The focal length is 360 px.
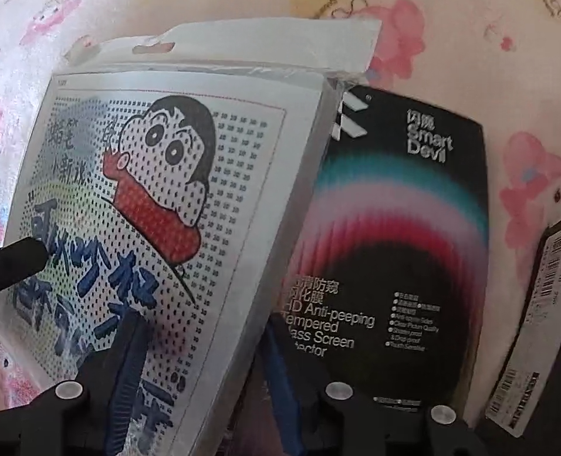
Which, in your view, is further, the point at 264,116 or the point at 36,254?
the point at 36,254

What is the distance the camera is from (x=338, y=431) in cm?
7.6

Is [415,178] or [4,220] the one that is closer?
[415,178]

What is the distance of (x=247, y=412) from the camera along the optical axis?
13.5 centimetres

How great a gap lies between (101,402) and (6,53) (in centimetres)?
42.6

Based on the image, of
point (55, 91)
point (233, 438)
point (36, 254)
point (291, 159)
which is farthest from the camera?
point (55, 91)

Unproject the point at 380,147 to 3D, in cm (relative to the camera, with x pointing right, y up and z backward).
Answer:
(4.8, 3.7, -16.2)

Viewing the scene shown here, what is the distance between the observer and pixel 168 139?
13.1 centimetres

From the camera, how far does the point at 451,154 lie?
159mm

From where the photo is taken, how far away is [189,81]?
0.427ft

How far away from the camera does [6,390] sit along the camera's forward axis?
0.595ft

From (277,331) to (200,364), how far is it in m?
0.03

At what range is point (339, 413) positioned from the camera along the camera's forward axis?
0.258 ft

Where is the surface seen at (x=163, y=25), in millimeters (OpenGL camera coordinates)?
(-86, 164, -247)

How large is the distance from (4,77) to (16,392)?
0.32 meters

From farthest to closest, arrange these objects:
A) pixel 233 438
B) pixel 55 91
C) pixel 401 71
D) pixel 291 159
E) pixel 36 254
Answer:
pixel 401 71 > pixel 55 91 > pixel 36 254 > pixel 233 438 > pixel 291 159

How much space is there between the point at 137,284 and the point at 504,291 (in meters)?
0.18

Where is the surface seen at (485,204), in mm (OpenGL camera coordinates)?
(98, 11, -151)

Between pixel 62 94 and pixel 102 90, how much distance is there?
0.141 ft

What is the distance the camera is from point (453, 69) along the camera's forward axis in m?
0.20

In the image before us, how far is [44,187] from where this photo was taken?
6.53 inches

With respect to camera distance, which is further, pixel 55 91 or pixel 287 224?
pixel 55 91

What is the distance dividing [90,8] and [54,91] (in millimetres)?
186
